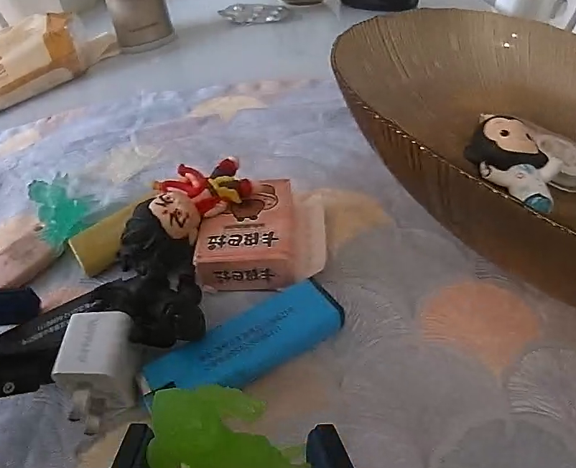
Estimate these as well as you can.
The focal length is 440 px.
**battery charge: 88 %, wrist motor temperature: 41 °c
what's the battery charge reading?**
88 %

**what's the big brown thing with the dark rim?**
it's a large brown bowl.

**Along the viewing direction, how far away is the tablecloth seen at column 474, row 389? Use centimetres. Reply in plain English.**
The photo places the tablecloth seen at column 474, row 389 at a depth of 15cm.

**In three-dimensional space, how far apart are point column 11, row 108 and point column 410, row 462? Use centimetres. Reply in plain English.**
The distance of point column 11, row 108 from point column 410, row 462 is about 50cm.

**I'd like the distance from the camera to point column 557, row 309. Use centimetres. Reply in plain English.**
Point column 557, row 309 appears at a camera distance of 17cm.

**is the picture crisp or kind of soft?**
kind of soft and a bit grainy

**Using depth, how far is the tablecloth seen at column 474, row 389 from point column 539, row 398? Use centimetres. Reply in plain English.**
The segment joining the tablecloth seen at column 474, row 389 and point column 539, row 398 has a length of 3cm.

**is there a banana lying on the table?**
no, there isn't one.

